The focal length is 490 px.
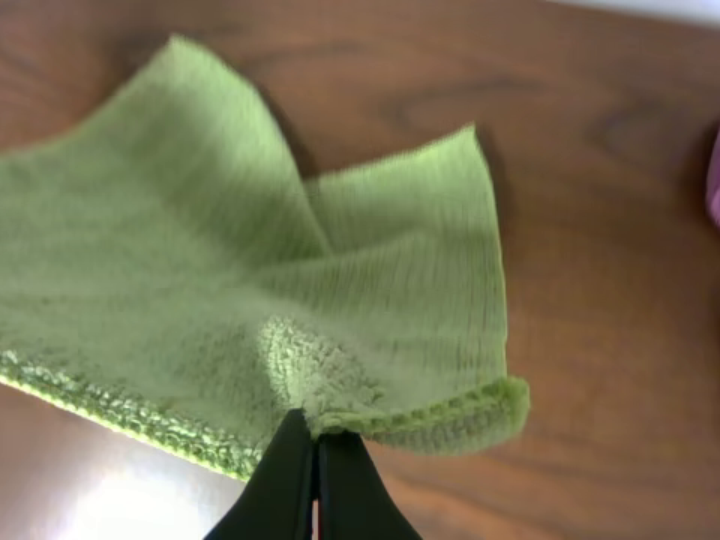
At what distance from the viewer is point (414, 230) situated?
0.974 feet

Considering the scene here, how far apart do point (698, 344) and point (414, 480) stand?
7.20 inches

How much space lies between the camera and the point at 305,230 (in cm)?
29.4

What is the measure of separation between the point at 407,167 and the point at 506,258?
0.08 metres

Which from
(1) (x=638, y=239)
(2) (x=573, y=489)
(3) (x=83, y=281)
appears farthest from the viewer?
(1) (x=638, y=239)

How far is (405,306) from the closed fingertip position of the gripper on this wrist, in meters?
0.19

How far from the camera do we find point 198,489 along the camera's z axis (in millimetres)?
278

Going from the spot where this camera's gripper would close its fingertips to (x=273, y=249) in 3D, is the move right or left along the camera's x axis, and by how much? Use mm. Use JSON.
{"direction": "left", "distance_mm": 43}

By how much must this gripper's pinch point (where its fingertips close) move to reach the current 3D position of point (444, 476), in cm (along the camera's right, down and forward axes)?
(5.7, 8.4, 19.0)

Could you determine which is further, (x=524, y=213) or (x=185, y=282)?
(x=524, y=213)

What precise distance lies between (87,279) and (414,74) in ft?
0.79

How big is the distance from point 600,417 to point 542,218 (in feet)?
0.40

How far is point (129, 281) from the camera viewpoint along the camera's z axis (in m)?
0.27

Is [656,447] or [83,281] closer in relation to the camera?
[83,281]

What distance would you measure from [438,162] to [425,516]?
0.21 meters

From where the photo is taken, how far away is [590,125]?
1.058 ft

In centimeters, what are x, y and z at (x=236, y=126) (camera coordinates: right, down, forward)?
(-8.0, -9.3, 30.8)

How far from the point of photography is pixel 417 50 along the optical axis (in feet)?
1.08

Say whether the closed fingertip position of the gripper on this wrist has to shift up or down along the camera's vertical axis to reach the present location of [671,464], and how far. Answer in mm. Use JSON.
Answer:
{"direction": "down", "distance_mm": 75}

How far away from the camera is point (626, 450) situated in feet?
0.95

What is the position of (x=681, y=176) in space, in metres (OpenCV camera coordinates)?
(0.198, -0.058, 0.318)

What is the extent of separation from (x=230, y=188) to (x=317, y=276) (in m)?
0.08

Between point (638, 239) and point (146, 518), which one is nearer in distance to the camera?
point (146, 518)

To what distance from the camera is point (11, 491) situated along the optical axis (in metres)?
0.28

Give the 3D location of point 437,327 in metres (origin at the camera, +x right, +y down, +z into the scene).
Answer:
(0.042, 0.032, 0.275)

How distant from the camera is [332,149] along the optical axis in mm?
316

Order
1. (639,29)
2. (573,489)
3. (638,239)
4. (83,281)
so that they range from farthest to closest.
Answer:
(639,29) > (638,239) > (573,489) > (83,281)
